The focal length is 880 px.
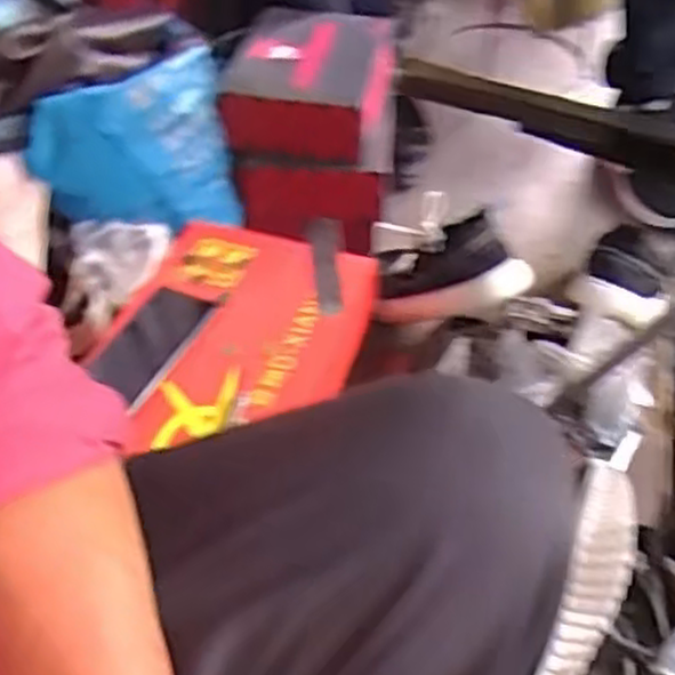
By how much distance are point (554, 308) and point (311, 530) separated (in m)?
0.57

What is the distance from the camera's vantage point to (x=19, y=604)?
329mm

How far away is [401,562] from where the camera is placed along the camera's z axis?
0.35 metres

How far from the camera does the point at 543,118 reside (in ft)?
1.96

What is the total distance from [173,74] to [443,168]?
0.42 m

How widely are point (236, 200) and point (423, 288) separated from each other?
0.23 metres

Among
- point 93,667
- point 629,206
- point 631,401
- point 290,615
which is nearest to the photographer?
point 93,667

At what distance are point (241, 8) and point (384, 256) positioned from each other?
39.6 centimetres

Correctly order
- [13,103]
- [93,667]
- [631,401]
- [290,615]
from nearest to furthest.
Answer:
[93,667]
[290,615]
[631,401]
[13,103]

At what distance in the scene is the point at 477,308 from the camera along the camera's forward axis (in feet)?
2.92

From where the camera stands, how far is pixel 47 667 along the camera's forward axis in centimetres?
31.7

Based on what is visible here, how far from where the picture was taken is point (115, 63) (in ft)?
3.10

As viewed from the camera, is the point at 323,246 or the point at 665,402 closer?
the point at 665,402

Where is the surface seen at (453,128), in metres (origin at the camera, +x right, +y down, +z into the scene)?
(0.162, -0.290, 1.204)

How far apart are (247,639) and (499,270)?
1.955 feet

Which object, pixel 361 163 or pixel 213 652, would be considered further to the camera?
pixel 361 163

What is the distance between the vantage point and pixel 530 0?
134.2 cm

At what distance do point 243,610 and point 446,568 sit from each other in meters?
0.08

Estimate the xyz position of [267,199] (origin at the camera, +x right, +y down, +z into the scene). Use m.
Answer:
(-0.080, -0.163, 1.053)

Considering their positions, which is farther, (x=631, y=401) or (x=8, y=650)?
(x=631, y=401)

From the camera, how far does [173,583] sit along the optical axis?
366 mm

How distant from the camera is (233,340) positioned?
859 mm

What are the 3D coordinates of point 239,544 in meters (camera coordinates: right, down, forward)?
(-0.038, 0.082, 0.361)
